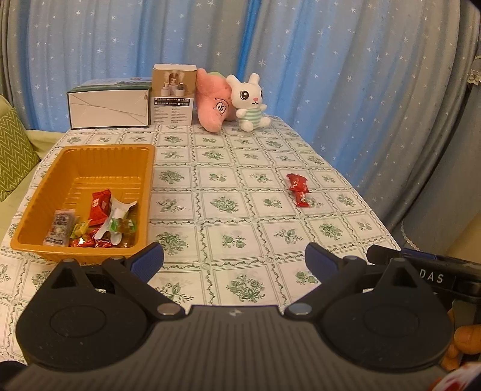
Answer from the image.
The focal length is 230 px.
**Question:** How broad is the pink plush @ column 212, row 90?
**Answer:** 11.1 centimetres

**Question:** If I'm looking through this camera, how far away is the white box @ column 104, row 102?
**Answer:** 54.9 centimetres

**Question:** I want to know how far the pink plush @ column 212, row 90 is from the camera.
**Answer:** 65.4 centimetres

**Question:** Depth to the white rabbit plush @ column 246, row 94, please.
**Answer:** 64.8 centimetres

